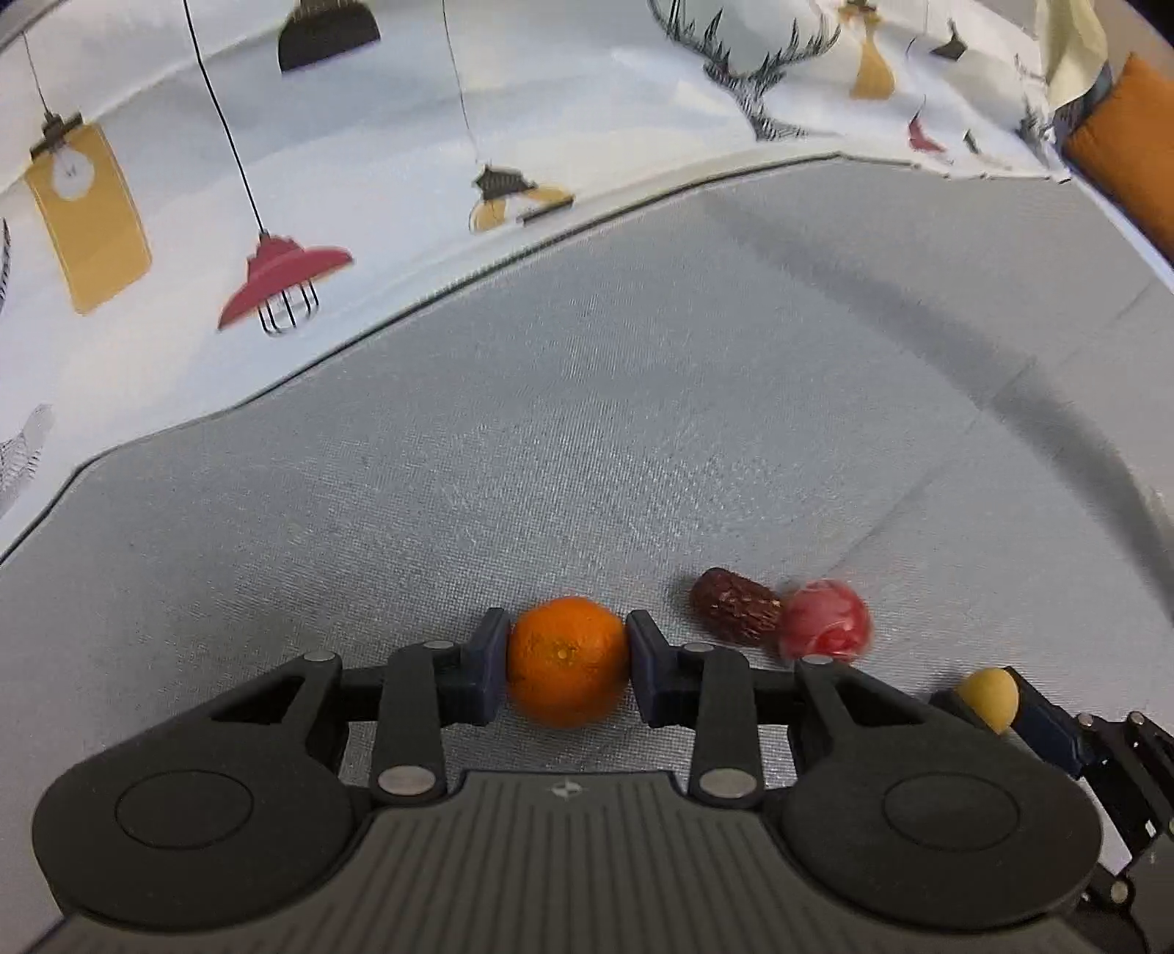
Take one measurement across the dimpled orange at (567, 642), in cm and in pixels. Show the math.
Physical size ≈ 3.5 cm
Edges: (567, 596), (567, 729)
Size in pixels = 729 − 596 = 133 px
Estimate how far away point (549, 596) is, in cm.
17.2
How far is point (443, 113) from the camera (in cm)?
25.8
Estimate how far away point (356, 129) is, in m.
0.242
